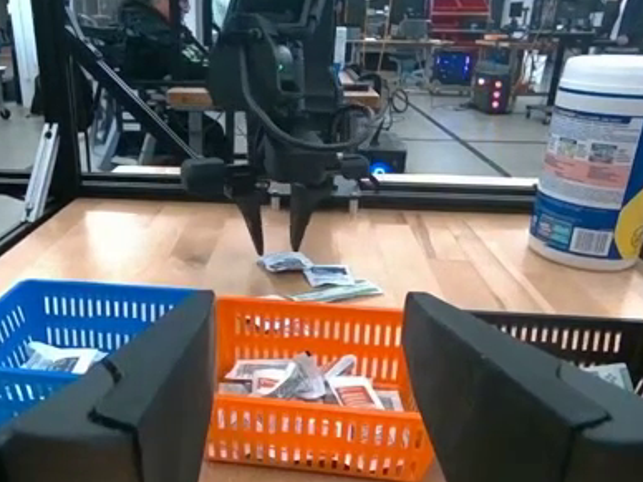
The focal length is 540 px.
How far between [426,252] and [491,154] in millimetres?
2550

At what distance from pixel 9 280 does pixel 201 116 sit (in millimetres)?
1200

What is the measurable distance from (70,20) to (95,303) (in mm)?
471

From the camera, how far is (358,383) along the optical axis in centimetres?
36.6

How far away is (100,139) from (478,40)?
12.351 feet

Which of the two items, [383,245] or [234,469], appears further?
[383,245]

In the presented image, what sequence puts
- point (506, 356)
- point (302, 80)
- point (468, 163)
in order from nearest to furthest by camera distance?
point (506, 356)
point (302, 80)
point (468, 163)

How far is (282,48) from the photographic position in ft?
1.405

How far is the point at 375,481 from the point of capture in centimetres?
31.9

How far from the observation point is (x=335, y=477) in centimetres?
31.7

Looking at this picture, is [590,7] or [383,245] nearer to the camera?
[383,245]

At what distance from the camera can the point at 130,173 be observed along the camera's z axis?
78.9 cm

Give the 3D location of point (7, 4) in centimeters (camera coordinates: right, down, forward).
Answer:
(-247.4, -187.8, 391.3)

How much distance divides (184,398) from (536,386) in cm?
4.7

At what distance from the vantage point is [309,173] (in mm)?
471

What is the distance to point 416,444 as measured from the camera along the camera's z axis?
0.308 meters

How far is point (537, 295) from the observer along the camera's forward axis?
555mm

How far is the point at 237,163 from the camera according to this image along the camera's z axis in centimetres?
50.8

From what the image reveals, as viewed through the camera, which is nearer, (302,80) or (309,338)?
(309,338)

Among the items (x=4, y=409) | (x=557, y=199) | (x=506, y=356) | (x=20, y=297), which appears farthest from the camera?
(x=557, y=199)

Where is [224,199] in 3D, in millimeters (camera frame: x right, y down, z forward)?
(-142, -60, 769)

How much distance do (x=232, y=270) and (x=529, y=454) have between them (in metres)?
0.514

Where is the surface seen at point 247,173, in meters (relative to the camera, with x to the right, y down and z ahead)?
(-0.070, -0.063, 0.497)
